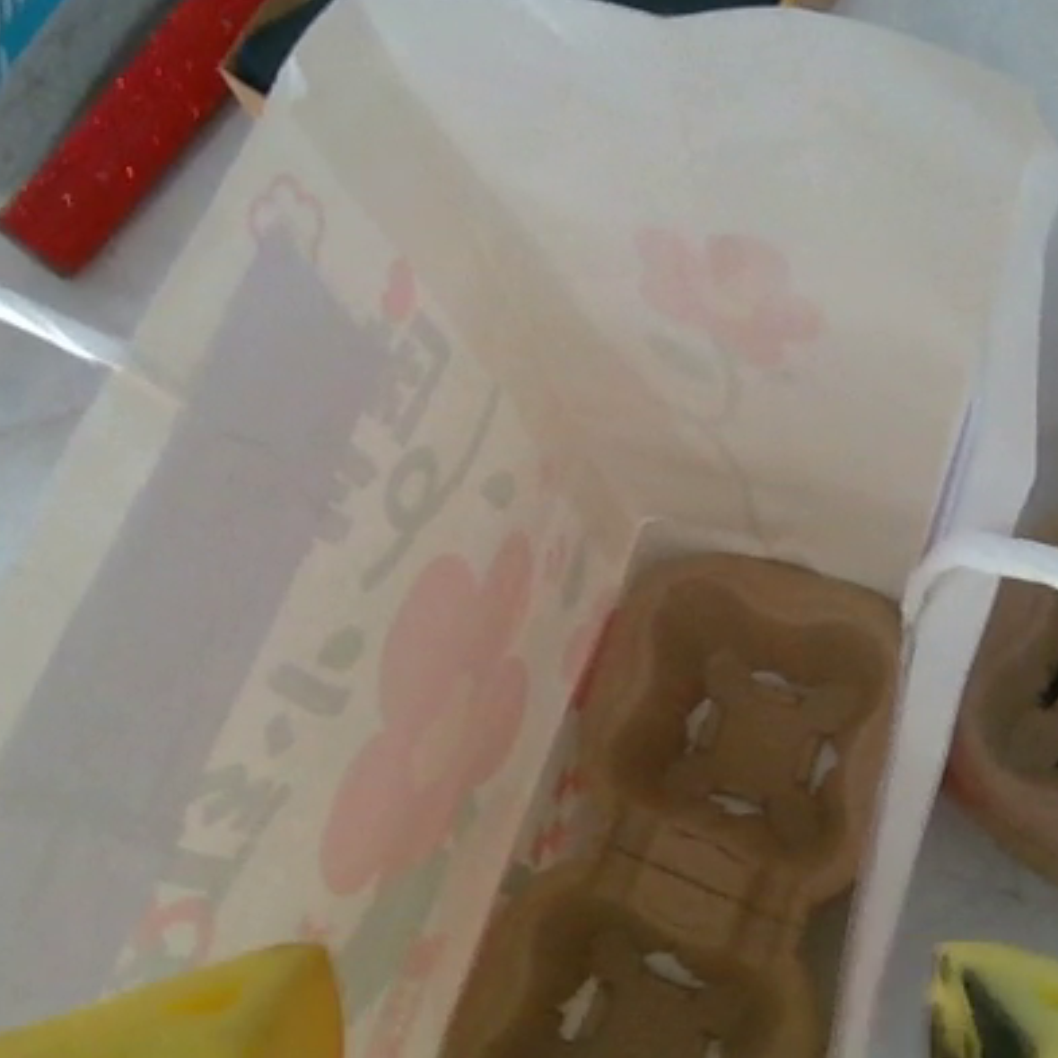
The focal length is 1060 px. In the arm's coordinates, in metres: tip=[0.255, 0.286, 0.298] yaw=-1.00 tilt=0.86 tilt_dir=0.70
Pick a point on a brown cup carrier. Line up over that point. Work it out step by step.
Brown cup carrier: at (639, 932)
Going straight down, the gripper lands at: (759, 1020)
Offset right in the picture ≈ -0.036 m
Offset up in the picture ≈ 0.025 m
Picture right, in the arm's axes = (cos(yaw), sin(yaw)) = (cos(-1.00), sin(-1.00)) = (0.540, -0.841)
Picture up, in the arm's axes = (-sin(yaw), cos(yaw)) = (0.841, 0.540)
Move = offset right · picture right + offset up · picture up = -0.036 · (0.540, -0.841) + 0.025 · (0.841, 0.540) = (0.002, 0.044) m
Goal = tip + move = (0.255, 0.286) + (0.002, 0.044) = (0.257, 0.330) m
Length of the move = √(0.002² + 0.044²) = 0.044 m
Lined up before moving (within 0.02 m)? 0.044 ≥ 0.02, so no
